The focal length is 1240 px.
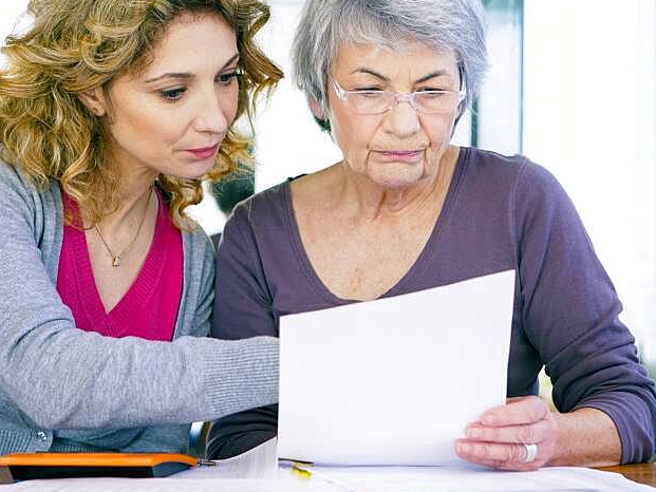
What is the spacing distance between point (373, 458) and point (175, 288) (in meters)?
0.54

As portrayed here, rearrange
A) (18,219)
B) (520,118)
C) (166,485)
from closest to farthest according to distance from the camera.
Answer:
1. (166,485)
2. (18,219)
3. (520,118)

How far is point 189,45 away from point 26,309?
42cm

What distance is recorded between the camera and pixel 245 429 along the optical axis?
160 cm

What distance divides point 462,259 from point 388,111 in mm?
228

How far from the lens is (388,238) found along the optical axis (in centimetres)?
175

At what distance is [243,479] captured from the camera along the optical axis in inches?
47.2

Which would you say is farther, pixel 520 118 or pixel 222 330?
pixel 520 118

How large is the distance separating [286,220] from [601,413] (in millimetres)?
548

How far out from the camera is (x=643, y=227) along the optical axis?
15.5 ft

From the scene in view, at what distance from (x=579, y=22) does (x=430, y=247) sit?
3567mm

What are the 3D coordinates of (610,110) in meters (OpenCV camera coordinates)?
(1.10, -0.53, 4.86)

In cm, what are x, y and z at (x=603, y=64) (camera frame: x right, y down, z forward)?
(108, -71, 489)

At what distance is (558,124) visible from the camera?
5014 mm

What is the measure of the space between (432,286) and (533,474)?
1.53 feet

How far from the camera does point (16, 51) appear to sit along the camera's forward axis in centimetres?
164

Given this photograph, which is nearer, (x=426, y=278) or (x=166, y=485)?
(x=166, y=485)

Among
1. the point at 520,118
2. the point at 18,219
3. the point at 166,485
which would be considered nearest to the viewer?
the point at 166,485

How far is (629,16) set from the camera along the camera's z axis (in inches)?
187

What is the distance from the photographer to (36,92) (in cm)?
163

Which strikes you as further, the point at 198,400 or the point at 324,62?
the point at 324,62

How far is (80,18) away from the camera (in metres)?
1.59

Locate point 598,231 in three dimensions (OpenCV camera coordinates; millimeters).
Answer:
(1063, -57, 4927)
